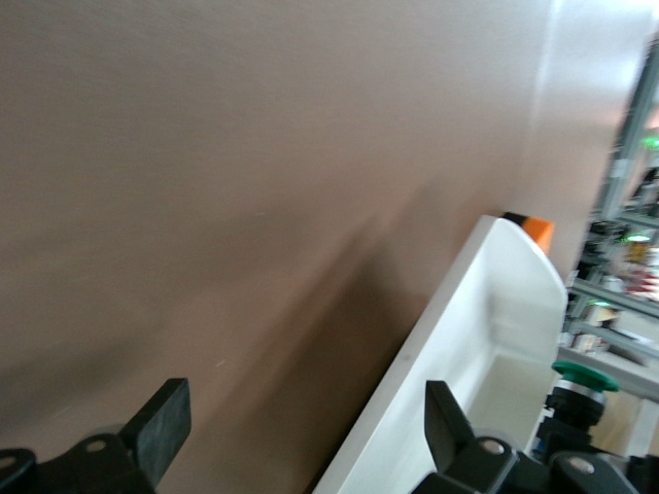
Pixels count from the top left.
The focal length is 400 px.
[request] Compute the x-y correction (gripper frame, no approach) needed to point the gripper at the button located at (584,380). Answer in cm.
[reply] right 24 cm and down 7 cm
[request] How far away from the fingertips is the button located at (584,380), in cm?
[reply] approx. 32 cm
